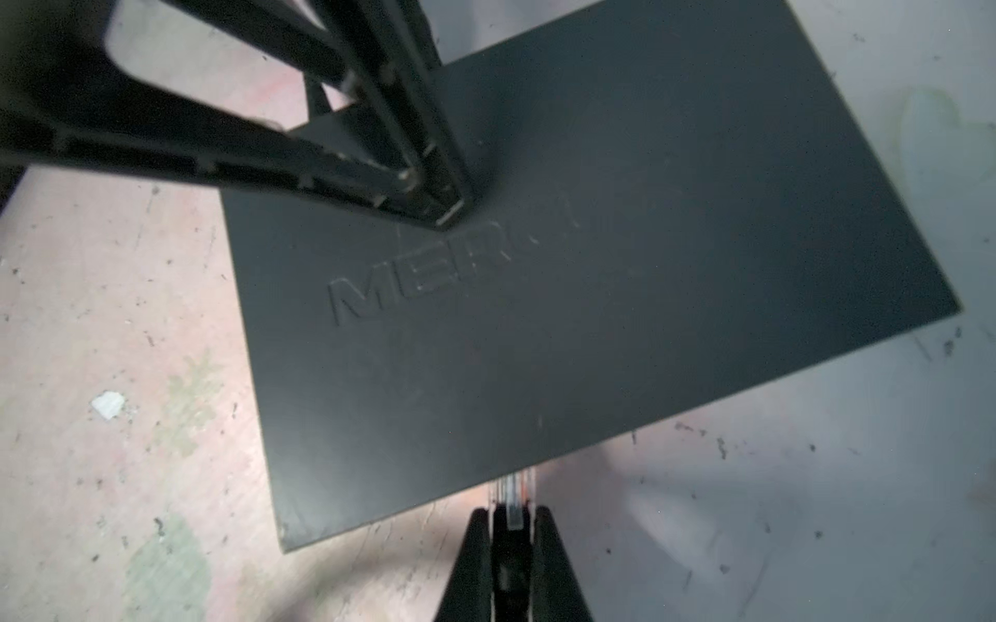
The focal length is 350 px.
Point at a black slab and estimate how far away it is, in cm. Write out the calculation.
Position in the image: (690, 236)
Edge pixels: (249, 346), (857, 130)
Apparent span = √((857 - 249)² + (346 - 130)²) = 645 px
Actual span ≈ 17.5 cm
Depth = focal length · actual span / apparent span = 350 · 17.5 / 645 = 9.5 cm
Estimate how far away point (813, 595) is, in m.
0.103
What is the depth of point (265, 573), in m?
0.115
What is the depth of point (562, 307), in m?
0.095
